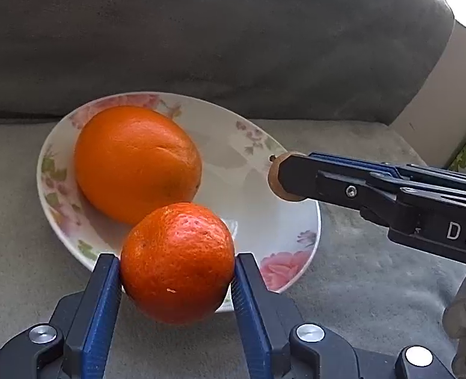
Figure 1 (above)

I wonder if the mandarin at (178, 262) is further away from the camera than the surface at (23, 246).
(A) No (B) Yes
(A) No

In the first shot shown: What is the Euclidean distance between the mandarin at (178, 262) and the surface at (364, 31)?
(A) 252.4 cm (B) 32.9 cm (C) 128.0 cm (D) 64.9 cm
(B) 32.9 cm

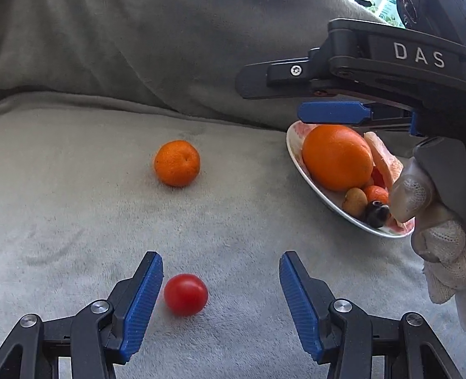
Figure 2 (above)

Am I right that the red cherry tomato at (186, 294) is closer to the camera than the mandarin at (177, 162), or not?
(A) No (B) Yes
(B) Yes

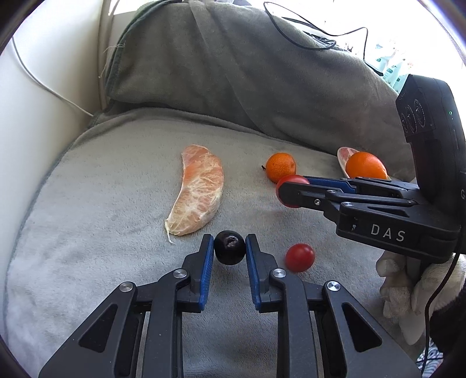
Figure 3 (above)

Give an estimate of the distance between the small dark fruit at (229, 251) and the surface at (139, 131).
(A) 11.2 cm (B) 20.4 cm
(B) 20.4 cm

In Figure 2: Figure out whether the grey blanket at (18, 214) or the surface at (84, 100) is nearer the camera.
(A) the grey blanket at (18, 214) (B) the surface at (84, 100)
(A) the grey blanket at (18, 214)

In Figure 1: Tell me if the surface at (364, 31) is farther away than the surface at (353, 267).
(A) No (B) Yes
(B) Yes

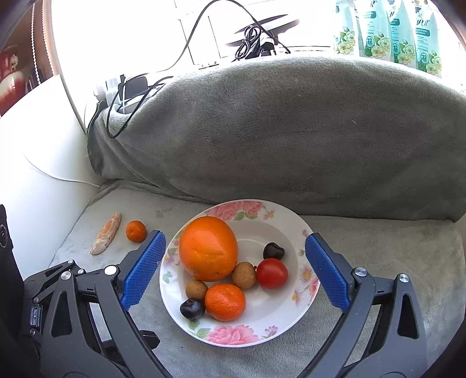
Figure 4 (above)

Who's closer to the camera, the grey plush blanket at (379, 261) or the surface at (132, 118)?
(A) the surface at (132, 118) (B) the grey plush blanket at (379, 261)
(B) the grey plush blanket at (379, 261)

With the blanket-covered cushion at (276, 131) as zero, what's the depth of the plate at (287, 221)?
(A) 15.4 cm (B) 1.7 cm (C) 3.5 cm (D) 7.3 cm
(C) 3.5 cm

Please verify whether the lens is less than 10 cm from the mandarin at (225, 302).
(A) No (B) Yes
(A) No

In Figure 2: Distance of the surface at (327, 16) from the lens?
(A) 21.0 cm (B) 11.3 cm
(A) 21.0 cm

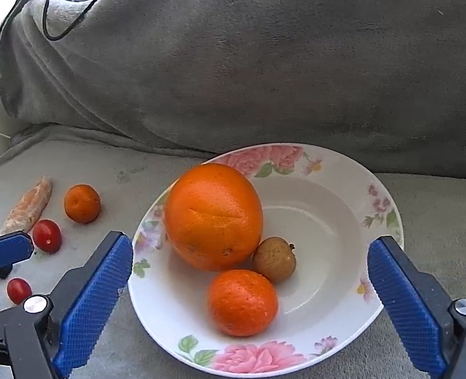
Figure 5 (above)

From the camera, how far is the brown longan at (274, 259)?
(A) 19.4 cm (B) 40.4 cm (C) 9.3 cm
(A) 19.4 cm

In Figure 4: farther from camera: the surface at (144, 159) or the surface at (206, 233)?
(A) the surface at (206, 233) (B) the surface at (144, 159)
(B) the surface at (144, 159)

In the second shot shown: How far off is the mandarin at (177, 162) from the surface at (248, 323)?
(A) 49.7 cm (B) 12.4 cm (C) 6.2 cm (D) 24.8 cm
(B) 12.4 cm

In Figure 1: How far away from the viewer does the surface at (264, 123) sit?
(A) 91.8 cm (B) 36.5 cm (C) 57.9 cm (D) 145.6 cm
(B) 36.5 cm

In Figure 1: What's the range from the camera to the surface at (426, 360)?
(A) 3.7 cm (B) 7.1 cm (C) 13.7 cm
(B) 7.1 cm

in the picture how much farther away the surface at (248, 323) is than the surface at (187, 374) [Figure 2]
3.3 cm

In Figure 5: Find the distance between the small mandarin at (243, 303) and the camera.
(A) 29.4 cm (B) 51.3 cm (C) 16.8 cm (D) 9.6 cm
(C) 16.8 cm

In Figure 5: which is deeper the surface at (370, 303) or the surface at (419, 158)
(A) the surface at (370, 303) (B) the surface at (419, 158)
(B) the surface at (419, 158)

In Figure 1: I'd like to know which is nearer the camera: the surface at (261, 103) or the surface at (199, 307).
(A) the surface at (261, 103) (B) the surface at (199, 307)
(B) the surface at (199, 307)

